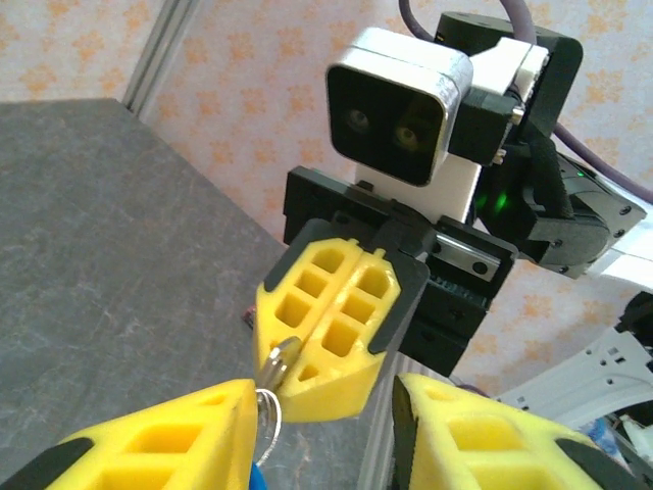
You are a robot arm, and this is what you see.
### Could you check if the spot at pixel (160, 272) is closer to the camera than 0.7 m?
Yep

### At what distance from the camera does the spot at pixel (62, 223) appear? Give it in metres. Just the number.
0.491

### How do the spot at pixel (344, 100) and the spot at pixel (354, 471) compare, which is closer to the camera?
spot at pixel (344, 100)

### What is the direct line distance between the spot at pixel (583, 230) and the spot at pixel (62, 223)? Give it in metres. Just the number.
0.538

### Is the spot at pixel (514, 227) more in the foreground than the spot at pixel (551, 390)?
Yep

